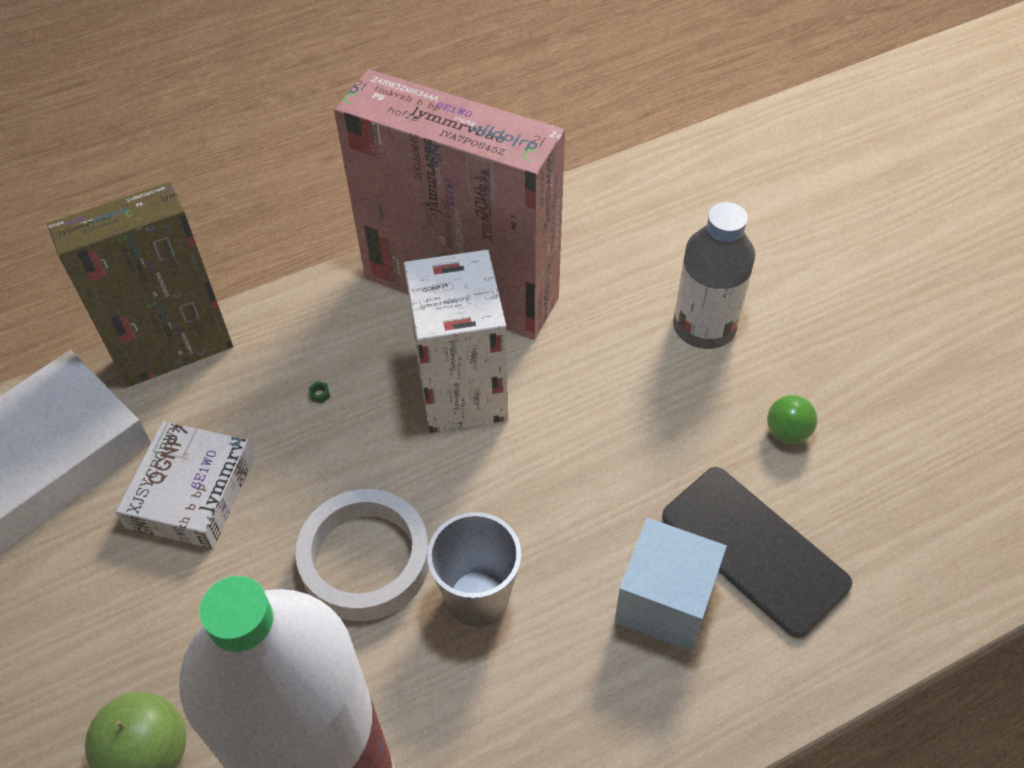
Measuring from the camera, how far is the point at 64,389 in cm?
89.5

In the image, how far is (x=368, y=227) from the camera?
941mm

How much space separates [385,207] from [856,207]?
458 mm

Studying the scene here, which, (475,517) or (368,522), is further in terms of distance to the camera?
(368,522)

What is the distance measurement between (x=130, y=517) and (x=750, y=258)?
0.526m

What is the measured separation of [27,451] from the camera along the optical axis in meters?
0.862

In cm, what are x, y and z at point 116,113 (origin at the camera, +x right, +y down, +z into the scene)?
(-82.2, -56.2, 228.4)

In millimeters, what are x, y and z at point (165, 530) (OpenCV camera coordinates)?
(-266, 113, 844)

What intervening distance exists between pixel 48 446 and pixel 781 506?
1.900ft

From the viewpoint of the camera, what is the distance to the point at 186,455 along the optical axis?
867 millimetres

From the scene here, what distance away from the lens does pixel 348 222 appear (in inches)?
82.62

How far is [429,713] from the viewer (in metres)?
0.775

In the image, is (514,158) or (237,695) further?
(514,158)

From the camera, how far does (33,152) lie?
7.281 ft

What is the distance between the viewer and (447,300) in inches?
32.46

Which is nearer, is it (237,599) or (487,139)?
(237,599)

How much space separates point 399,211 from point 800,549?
0.417 m
